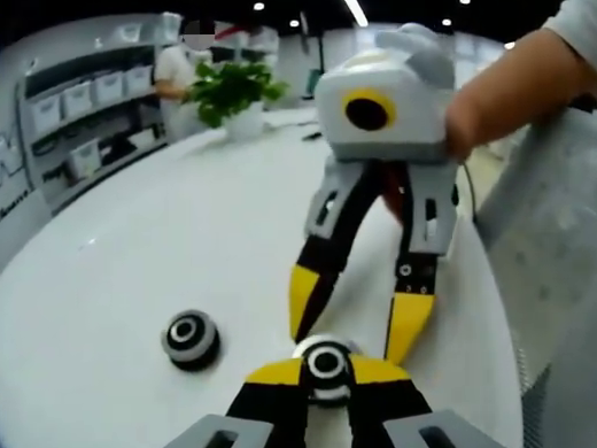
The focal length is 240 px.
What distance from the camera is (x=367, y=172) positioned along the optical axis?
0.160 m

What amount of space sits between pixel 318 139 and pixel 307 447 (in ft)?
2.182

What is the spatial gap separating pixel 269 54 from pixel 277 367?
497.4 cm

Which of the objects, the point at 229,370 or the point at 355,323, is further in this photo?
the point at 355,323

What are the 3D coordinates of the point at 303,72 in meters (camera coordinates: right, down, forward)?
(0.032, -3.221, 4.489)

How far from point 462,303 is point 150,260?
0.319 m

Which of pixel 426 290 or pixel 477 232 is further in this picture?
pixel 477 232

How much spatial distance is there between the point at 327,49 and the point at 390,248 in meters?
5.604

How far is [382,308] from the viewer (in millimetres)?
162

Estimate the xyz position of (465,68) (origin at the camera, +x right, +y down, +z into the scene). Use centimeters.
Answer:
(320.3, -327.2, 330.7)

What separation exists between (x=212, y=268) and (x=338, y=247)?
0.438 ft

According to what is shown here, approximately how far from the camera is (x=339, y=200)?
0.159 meters

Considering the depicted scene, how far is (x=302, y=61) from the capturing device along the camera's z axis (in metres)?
4.374

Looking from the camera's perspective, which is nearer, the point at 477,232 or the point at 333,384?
the point at 333,384

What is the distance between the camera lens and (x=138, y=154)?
1.923m

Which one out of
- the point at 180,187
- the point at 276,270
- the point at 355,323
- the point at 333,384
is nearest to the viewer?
the point at 333,384

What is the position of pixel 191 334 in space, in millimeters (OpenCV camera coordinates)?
(-72, 70, 136)

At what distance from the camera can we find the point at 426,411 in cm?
4.9

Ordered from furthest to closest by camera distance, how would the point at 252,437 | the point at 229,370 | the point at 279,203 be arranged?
the point at 279,203 > the point at 229,370 > the point at 252,437

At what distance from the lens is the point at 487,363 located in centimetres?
10.3

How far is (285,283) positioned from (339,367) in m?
0.096

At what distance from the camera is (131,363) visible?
0.441 ft

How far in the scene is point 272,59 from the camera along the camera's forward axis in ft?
12.921
